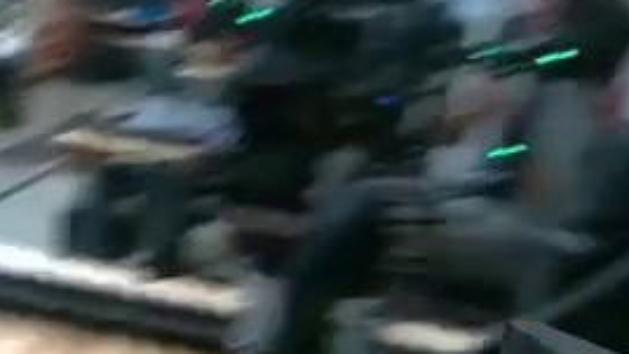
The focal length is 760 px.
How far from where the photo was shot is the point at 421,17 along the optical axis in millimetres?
477

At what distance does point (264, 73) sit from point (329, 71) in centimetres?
3.7

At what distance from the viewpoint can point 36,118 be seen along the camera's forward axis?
16.126 feet

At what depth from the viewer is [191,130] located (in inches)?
74.66

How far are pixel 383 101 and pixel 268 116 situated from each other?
0.221 feet

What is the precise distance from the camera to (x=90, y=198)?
1.877m

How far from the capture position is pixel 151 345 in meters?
0.687

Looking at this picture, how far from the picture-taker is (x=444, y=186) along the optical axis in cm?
41.7

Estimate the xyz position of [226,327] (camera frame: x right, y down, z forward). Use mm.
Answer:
(-87, 146, 728)

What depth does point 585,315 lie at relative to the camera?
0.685 metres

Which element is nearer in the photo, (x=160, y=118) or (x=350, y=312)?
(x=350, y=312)

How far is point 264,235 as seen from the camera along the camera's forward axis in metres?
0.418

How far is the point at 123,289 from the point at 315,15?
449mm

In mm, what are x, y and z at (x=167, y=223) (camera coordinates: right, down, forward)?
(-76, 24, 382)

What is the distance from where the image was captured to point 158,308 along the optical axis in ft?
2.438

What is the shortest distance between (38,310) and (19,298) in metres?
0.022

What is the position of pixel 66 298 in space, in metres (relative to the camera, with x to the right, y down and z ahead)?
(-0.244, 0.120, 0.717)

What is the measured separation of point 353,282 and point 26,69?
192.61 inches

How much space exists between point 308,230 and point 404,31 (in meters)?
0.142
